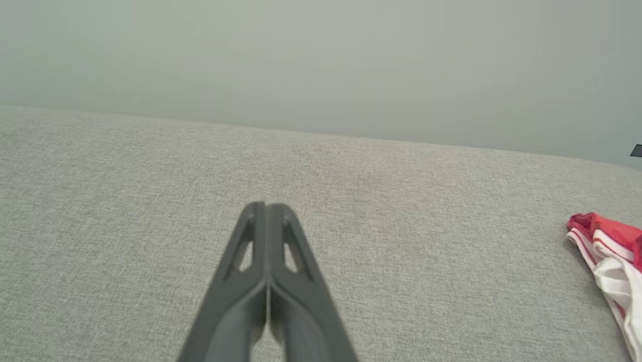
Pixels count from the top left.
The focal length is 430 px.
* **the spot at pixel 73,90 depth estimate (mm):** 687
* **farther item, the spot at pixel 160,37 vs the spot at pixel 331,235:** spot at pixel 160,37
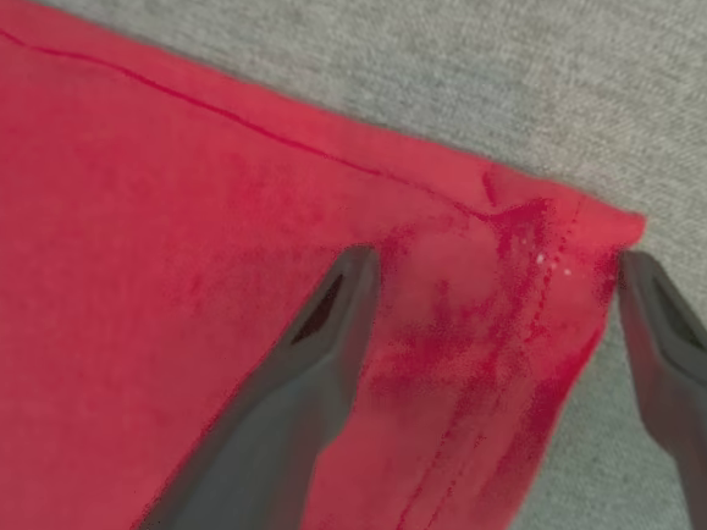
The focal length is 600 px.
* **the spot at pixel 88,156 depth estimate (mm):** 120
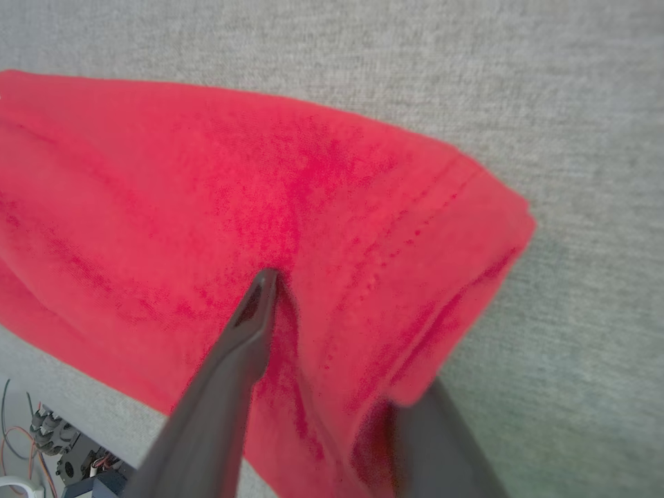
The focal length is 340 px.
* **the spot at pixel 645,74 depth estimate (mm):** 73
